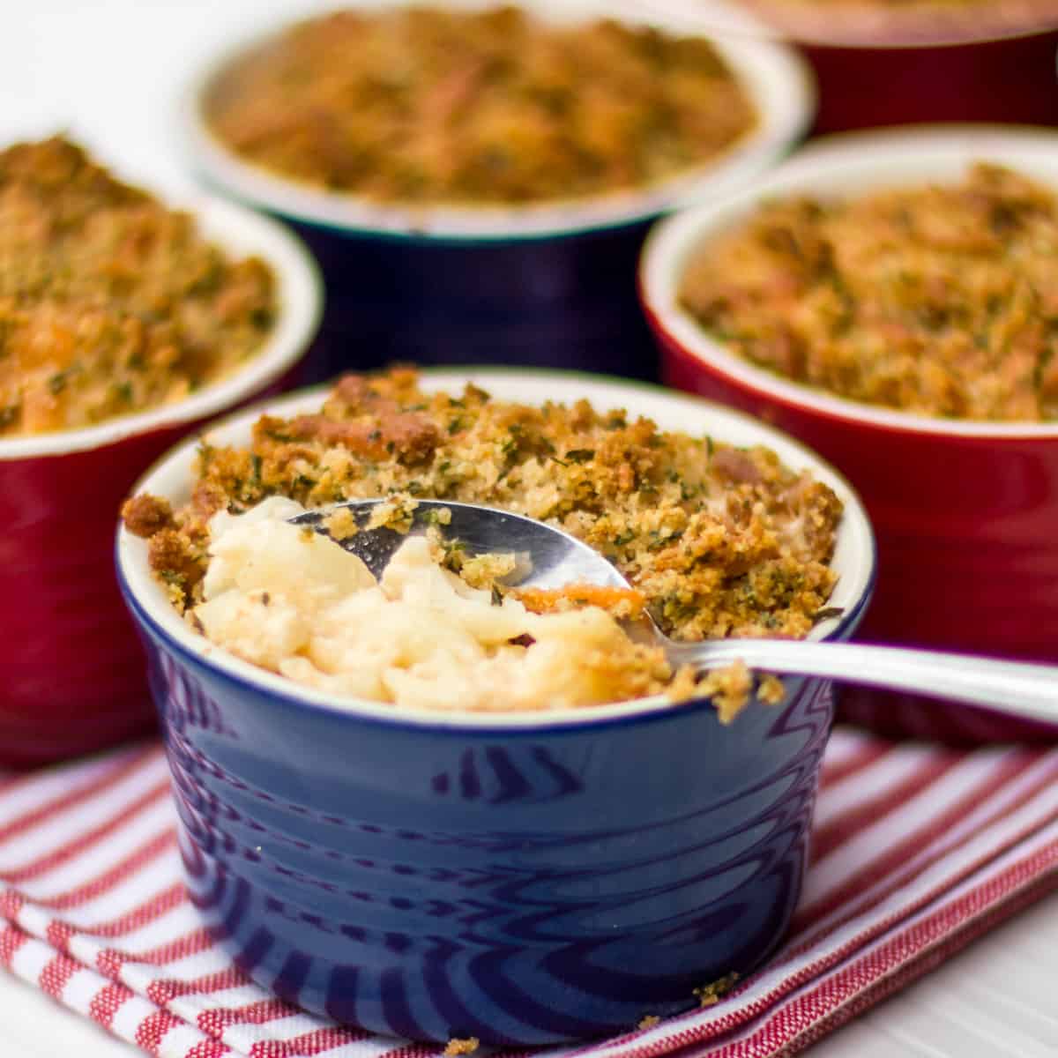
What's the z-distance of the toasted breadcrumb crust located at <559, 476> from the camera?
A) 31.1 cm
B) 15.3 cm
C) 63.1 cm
A
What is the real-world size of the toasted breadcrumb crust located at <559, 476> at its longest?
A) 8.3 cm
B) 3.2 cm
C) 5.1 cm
A
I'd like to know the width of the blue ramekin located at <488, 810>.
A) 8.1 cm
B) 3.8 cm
A
